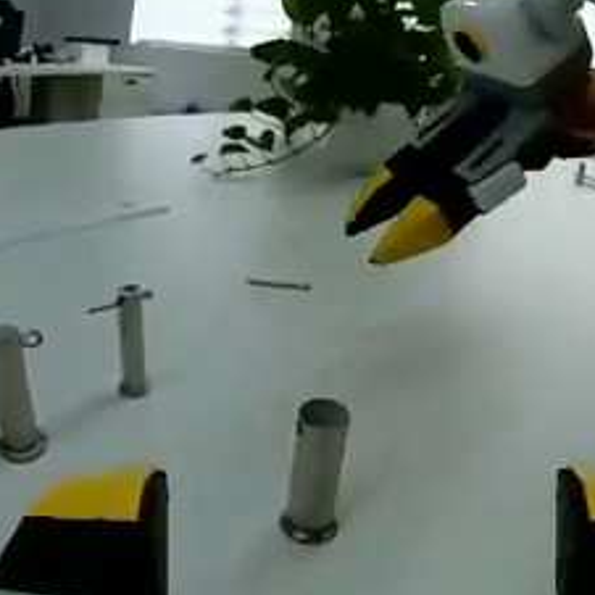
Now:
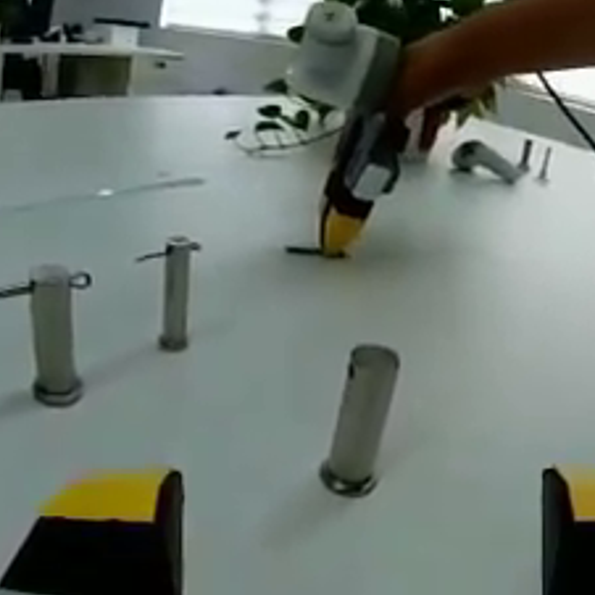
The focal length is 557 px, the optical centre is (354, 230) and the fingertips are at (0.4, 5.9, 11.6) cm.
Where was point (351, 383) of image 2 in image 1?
[300, 439]
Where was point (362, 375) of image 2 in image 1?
[311, 432]
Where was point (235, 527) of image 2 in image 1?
[205, 567]
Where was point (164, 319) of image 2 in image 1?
[122, 368]
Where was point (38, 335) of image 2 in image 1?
out of view
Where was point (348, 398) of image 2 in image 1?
[300, 454]
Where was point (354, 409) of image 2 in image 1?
[307, 464]
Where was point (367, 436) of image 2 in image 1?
[323, 488]
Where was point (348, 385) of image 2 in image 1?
[298, 442]
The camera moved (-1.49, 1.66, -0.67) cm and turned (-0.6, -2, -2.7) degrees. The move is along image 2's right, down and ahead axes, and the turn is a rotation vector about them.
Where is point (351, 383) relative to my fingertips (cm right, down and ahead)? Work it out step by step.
Same point in image 1: (300, 439)
Lens distortion: too large to triangulate
Depth by eye ~ 20.4 cm
Right of the camera = (x - centre x) * depth / focal length = (351 - 354) * 20.4 / 557 = -0.1 cm
Down from the camera = (y - centre y) * depth / focal length = (383 - 230) * 20.4 / 557 = 5.6 cm
From the fingertips = (right, down, depth) - fingertips = (-0.1, 5.6, 20.4) - (0.4, 5.9, 11.6) = (-0.5, -0.3, 8.8) cm
Is that point where the fingertips would close? no
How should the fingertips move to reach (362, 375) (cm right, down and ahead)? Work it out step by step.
Same point in image 1: (311, 432)
Lens distortion: too large to triangulate
Depth by eye ~ 20.1 cm
Right of the camera = (x - centre x) * depth / focal length = (362 - 354) * 20.1 / 557 = 0.3 cm
Down from the camera = (y - centre y) * depth / focal length = (375 - 230) * 20.1 / 557 = 5.2 cm
From the fingertips = (right, down, depth) - fingertips = (0.3, 5.2, 20.1) - (0.4, 5.9, 11.6) = (-0.1, -0.7, 8.5) cm
Is that point where the fingertips would close? no
